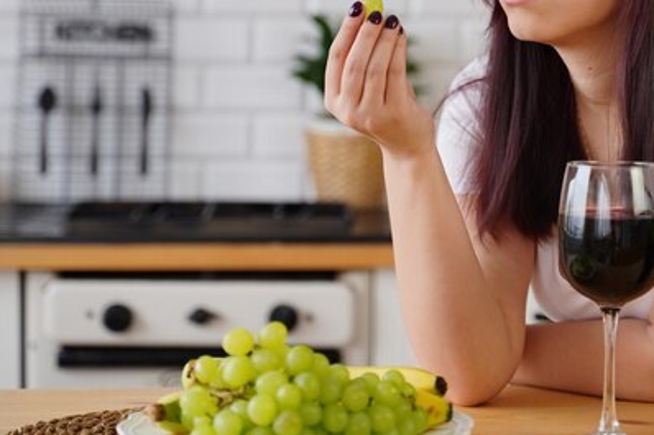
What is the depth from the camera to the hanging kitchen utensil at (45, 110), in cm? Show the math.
Opposite edges: (46, 84), (46, 172)
Real size parallel to the image plane ≈ 20.5 cm
Size in the image = 172 − 84 = 88 px
Focal length ≈ 1300 px
Depth = focal length × real size ÷ size in the image = 1300 × 20.5 ÷ 88 = 302.8 cm
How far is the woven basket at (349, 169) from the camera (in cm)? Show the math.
Opposite edges: (334, 121), (334, 201)
Real size parallel to the image plane ≈ 18.0 cm
Size in the image = 201 − 121 = 80 px
Depth = focal length × real size ÷ size in the image = 1300 × 18.0 ÷ 80 = 292.5 cm
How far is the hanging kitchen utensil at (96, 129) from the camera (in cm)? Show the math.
Opposite edges: (96, 83), (95, 176)
Real size parallel to the image plane ≈ 21.8 cm
Size in the image = √((96 − 95)² + (176 − 83)²) = 93 px
Depth = focal length × real size ÷ size in the image = 1300 × 21.8 ÷ 93 = 304.7 cm
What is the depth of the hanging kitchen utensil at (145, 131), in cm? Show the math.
Opposite edges: (147, 86), (145, 175)
Real size parallel to the image plane ≈ 21.0 cm
Size in the image = √((147 − 145)² + (175 − 86)²) = 89 px
Depth = focal length × real size ÷ size in the image = 1300 × 21.0 ÷ 89 = 306.7 cm
